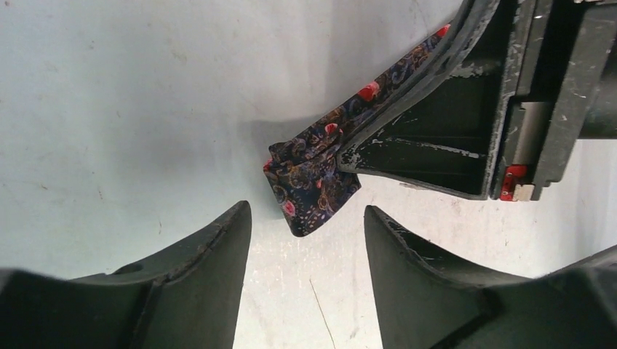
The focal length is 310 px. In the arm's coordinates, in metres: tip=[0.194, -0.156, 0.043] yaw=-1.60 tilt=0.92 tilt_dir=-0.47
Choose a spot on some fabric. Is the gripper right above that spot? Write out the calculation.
Fabric: pixel (313, 188)
Spot straight below the gripper: (291, 207)
Error right in the picture ≈ 0.012 m
Error up in the picture ≈ 0.008 m
Picture right, in the arm's axes = (cos(yaw), sin(yaw)) = (cos(-1.60), sin(-1.60)) = (-0.029, -1.000)
Picture up, in the arm's axes = (-sin(yaw), cos(yaw)) = (1.000, -0.029)
Move = error right * picture right + error up * picture up = 0.012 * (-0.029, -1.000) + 0.008 * (1.000, -0.029) = (0.008, -0.012) m
Goal = tip + move = (0.194, -0.156) + (0.008, -0.012) = (0.202, -0.168) m
Distance to move = sqrt(0.008^2 + (-0.012)^2) = 0.014 m
Lined up (within 0.02 m)? 0.014 < 0.02, so yes
